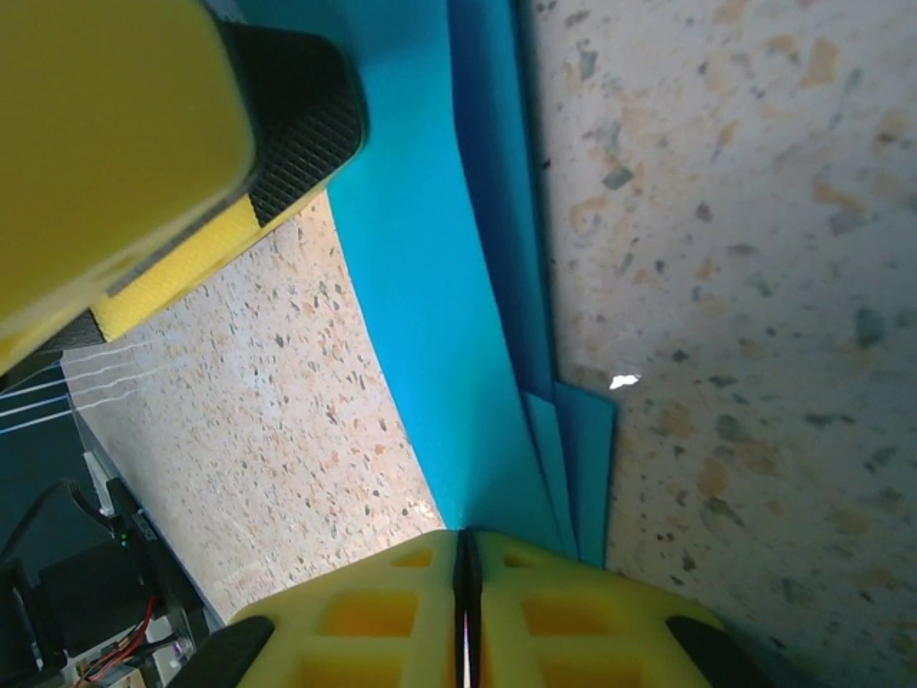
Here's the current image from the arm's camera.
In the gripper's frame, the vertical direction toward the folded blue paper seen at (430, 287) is up.
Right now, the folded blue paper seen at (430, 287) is 46 mm from the gripper tips.
